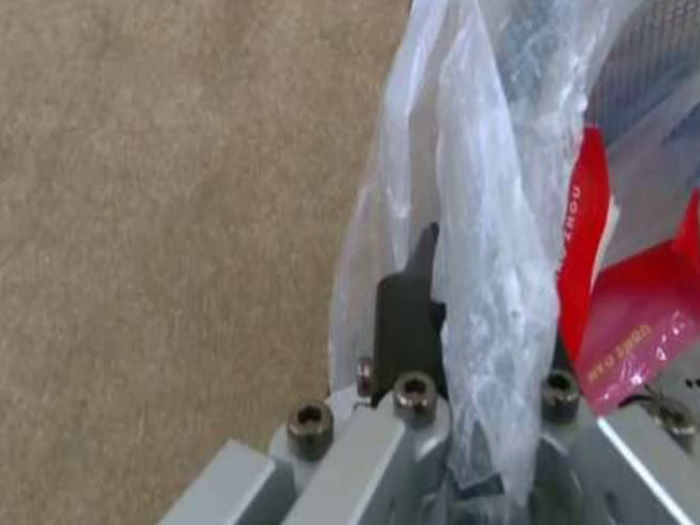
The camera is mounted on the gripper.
Which one is more in the foreground, the spot at (163, 17) or the spot at (688, 112)? The spot at (688, 112)
am i right that the spot at (187, 48) is further from camera than the spot at (281, 258) Yes
What depth does the camera see the spot at (331, 22) at? About 57.9 cm
